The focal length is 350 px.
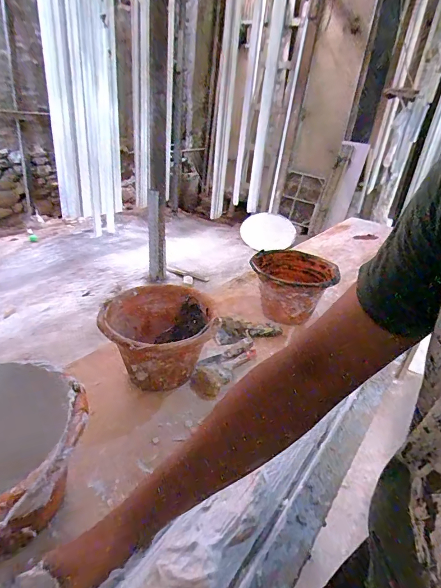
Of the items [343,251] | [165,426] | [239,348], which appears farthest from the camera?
[343,251]

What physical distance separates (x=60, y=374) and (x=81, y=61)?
7.637ft

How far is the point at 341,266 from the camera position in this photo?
1.527 meters

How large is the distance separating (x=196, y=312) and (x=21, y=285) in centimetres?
222.9

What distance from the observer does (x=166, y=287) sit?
85.6cm

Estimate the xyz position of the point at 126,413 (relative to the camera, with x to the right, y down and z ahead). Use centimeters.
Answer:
(-18.8, 23.9, 69.7)

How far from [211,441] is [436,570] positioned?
0.214 m

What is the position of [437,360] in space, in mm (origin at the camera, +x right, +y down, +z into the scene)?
(176, 54, 283)

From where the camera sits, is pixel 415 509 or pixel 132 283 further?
pixel 132 283

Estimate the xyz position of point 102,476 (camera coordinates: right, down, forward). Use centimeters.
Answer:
(-19.3, 29.9, 57.3)

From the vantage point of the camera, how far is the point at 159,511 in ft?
1.170

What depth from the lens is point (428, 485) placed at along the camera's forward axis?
287mm

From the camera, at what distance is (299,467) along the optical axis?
1.863 feet

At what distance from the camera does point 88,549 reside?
1.094 ft

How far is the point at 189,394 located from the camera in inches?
29.86

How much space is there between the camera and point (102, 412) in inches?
27.04

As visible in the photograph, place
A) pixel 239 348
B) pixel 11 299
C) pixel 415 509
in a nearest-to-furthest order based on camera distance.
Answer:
pixel 415 509 < pixel 239 348 < pixel 11 299

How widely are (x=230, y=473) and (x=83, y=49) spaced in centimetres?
245.9

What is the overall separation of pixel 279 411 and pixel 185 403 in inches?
15.29

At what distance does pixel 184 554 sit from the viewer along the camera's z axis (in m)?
0.428

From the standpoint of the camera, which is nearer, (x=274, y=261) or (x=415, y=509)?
(x=415, y=509)

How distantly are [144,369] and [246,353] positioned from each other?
0.908ft

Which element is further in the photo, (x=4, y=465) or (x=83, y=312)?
(x=83, y=312)
